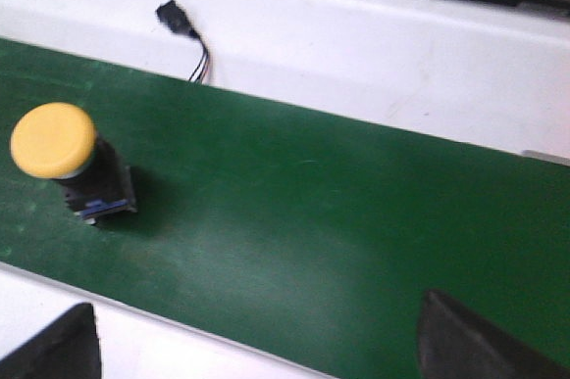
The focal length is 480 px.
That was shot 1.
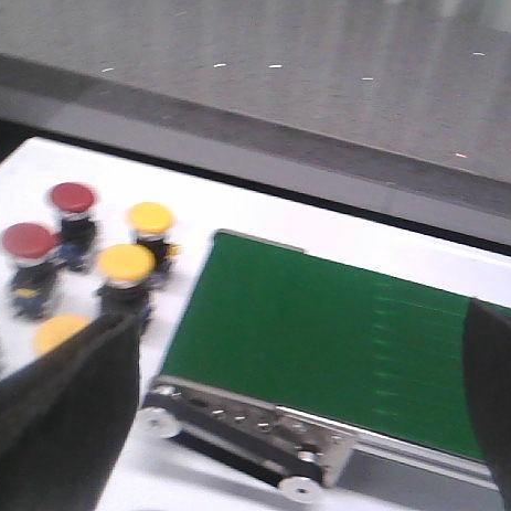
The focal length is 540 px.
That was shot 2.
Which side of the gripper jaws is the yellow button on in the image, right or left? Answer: left
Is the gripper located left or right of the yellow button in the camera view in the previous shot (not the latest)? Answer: right
